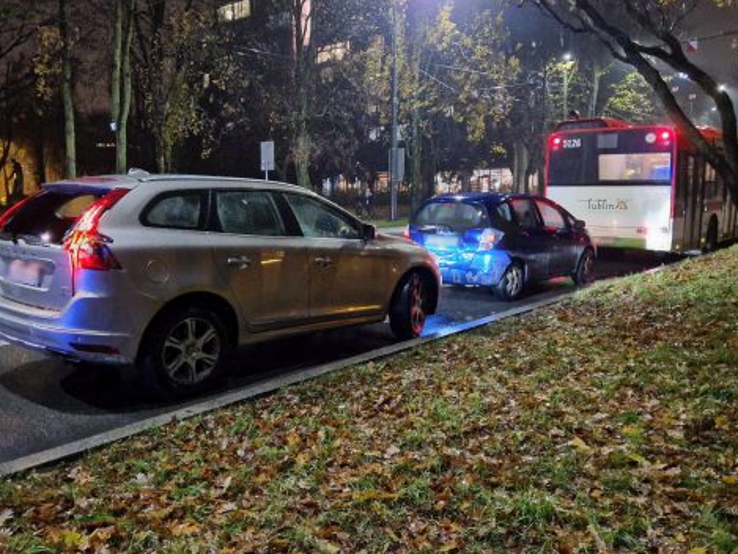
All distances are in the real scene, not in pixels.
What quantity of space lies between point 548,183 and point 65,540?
1518 centimetres

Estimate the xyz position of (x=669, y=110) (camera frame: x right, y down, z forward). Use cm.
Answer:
(232, -129, 550)

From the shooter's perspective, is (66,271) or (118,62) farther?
(118,62)

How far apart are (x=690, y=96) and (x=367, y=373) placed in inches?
1732

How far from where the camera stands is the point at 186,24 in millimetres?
24764

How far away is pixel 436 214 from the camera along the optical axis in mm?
10998

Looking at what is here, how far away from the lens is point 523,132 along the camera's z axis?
41982mm

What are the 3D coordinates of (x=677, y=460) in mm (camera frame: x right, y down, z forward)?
(1747, 1039, 4083)

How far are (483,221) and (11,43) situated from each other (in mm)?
34204

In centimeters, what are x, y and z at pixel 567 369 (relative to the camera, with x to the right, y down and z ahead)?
(171, 79, 614)

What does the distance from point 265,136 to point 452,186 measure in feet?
80.7

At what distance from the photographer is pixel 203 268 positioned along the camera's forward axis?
5.77 metres

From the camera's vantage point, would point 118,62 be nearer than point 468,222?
No

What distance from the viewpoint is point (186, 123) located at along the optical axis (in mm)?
28880

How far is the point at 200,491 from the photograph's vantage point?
3834 millimetres

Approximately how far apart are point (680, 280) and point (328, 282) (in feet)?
20.2

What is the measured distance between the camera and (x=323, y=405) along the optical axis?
212 inches

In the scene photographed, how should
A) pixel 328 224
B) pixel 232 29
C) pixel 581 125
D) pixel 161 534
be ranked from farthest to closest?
pixel 232 29
pixel 581 125
pixel 328 224
pixel 161 534

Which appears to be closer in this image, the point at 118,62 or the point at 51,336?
the point at 51,336

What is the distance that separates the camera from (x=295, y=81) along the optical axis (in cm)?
2668

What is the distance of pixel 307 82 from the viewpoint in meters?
26.4

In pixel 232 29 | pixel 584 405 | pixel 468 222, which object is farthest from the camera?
pixel 232 29

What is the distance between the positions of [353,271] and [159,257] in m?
2.35
